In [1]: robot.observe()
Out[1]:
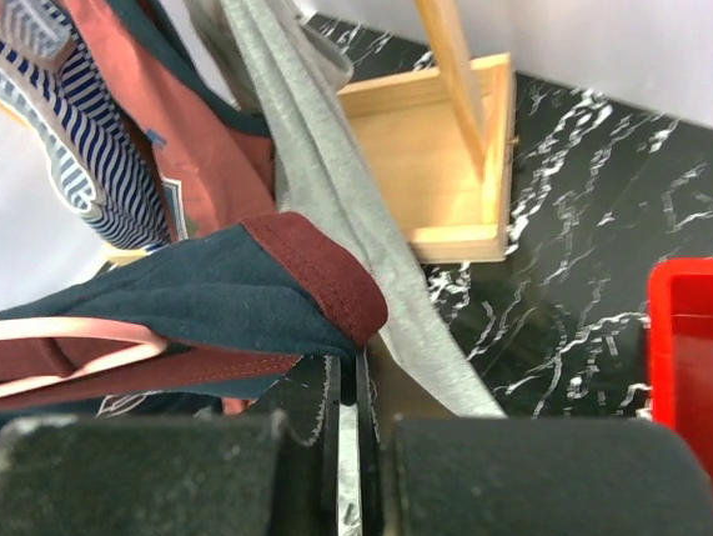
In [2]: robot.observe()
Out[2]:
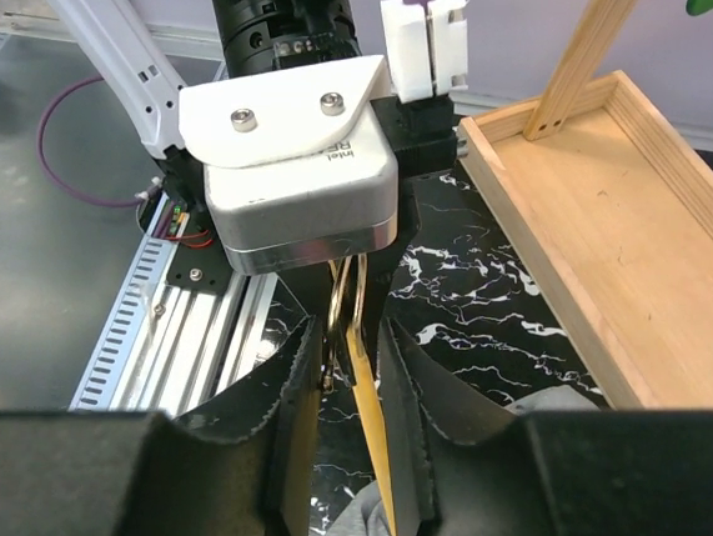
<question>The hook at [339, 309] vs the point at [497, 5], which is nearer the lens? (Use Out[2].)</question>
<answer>the hook at [339, 309]</answer>
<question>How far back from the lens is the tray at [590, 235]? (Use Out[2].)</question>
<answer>57.3 centimetres</answer>
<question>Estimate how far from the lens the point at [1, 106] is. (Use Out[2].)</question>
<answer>67.5 centimetres</answer>
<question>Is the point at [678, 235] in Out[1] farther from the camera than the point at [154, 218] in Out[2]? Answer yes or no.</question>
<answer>no</answer>
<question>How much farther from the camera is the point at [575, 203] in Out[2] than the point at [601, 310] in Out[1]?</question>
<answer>14.5 centimetres</answer>
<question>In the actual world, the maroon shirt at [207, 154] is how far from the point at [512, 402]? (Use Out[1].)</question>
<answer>34.3 centimetres</answer>
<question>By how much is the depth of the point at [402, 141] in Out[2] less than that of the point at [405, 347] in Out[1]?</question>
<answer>38.4 centimetres</answer>
